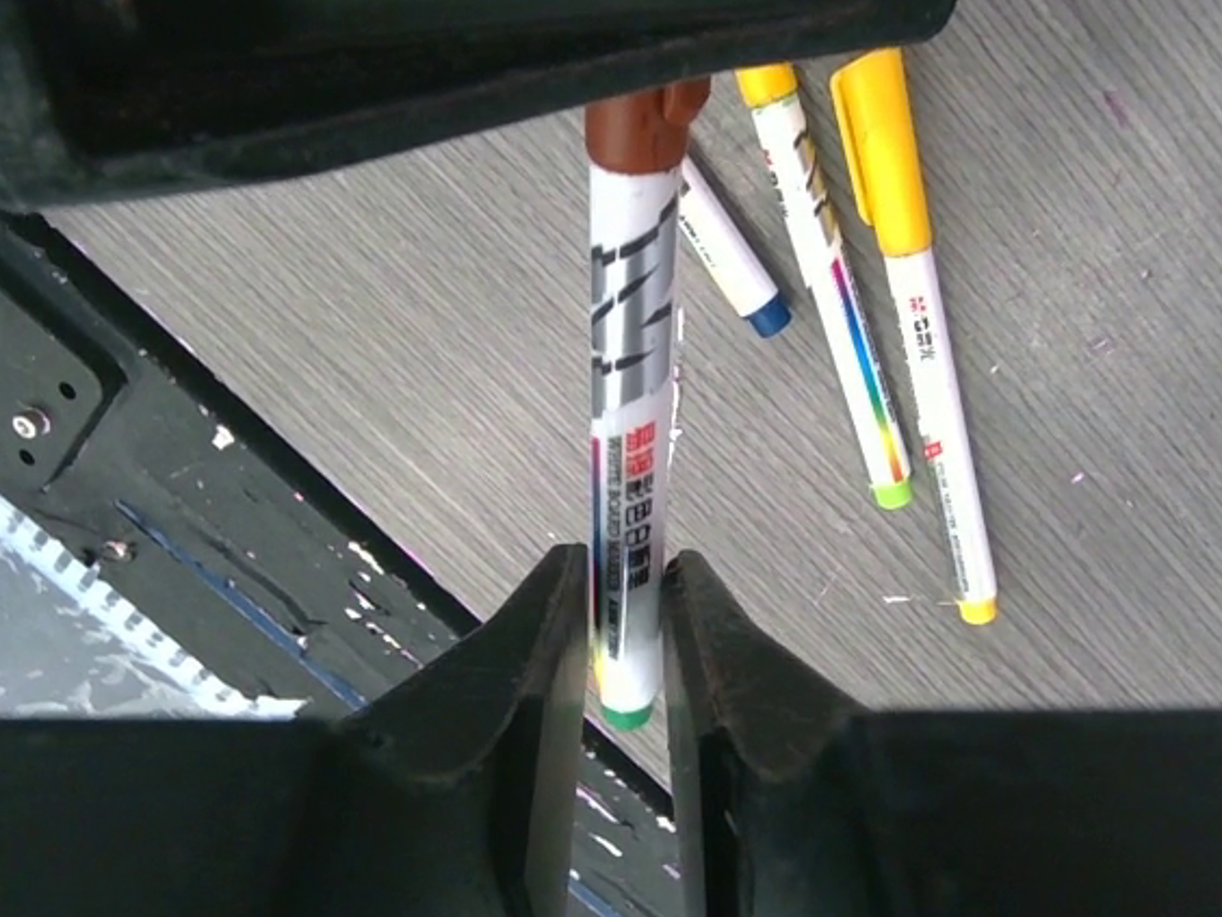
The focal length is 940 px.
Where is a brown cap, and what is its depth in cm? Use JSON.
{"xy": [640, 122], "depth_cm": 9.4}
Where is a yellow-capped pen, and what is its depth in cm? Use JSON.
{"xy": [869, 81], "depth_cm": 17.9}
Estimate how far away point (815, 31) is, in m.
0.08
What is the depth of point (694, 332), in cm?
22.9
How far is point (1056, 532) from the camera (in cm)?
22.9
